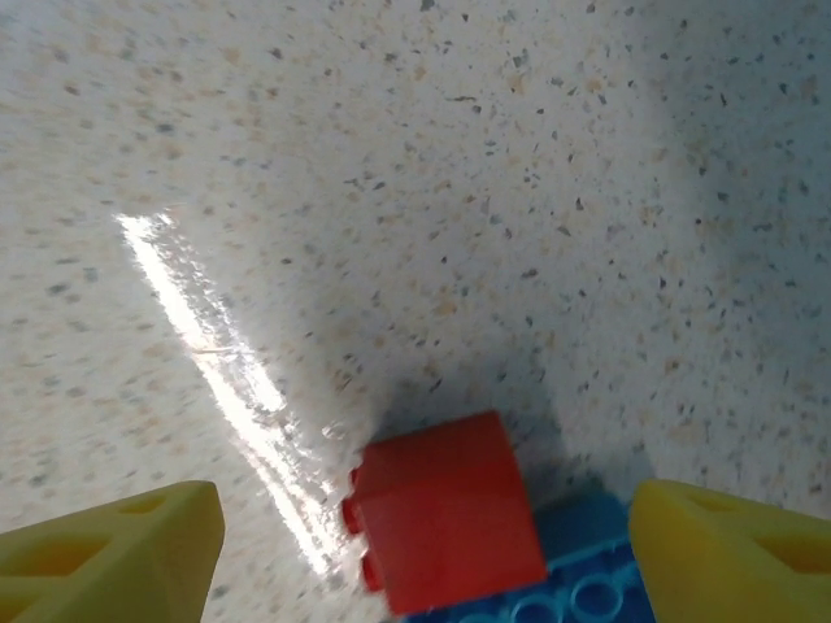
Operator: How far do I shift left or right to line up with the small red studded brick at column 447, row 514 in mm?
Robot: right 5
Operator: For alignment with the light blue studded brick at column 586, row 591, what lateral step should the arm take in mm?
Robot: right 42
Operator: What vertical jog, in the gripper frame, puts the fingertips in line with the small red studded brick at column 447, row 514 in mm?
Robot: down 17
Operator: How far vertically does the light blue studded brick at column 586, row 591 sit from the gripper's forward line, in the gripper's own frame in mm?
Robot: down 48
